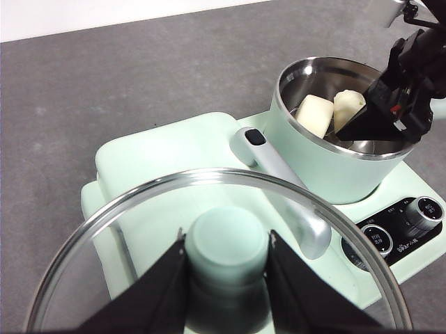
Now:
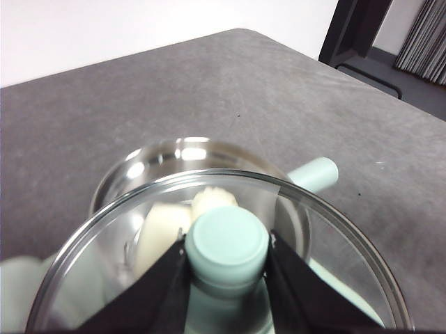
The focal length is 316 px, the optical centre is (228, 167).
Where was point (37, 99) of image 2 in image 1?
[206, 26]
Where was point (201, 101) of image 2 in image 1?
[332, 45]
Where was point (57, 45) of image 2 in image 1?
out of view
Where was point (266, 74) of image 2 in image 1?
[398, 31]
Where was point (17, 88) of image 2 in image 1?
[192, 15]
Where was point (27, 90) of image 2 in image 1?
[199, 18]
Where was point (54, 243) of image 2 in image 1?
hidden
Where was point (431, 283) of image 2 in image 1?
out of view
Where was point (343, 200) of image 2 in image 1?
out of view
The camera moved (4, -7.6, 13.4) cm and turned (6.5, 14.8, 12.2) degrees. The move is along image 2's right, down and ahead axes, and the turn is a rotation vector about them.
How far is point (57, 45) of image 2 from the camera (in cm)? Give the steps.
In image 1: out of view, so can't triangulate
Depth by eye ≈ 55.7 cm
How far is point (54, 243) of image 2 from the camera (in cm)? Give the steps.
In image 1: hidden, so can't triangulate
Depth by eye ≈ 33.7 cm
